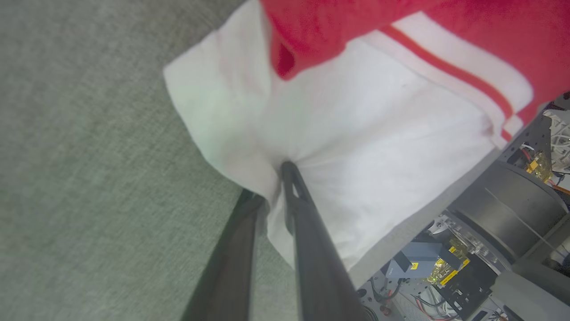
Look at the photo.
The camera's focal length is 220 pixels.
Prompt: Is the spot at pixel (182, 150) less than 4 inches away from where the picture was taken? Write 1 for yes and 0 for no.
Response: 1

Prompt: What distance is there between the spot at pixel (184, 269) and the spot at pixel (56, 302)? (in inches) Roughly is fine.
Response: Looks like 2 inches.

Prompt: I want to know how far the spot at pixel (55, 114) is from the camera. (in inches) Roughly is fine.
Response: Somewhere near 2 inches.

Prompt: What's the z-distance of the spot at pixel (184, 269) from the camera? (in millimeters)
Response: The camera is 92 millimeters from the spot at pixel (184, 269).

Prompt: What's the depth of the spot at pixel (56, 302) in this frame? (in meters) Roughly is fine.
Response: Close to 0.09 meters.

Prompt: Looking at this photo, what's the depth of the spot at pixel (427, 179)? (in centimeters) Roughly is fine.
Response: That's 12 centimeters.

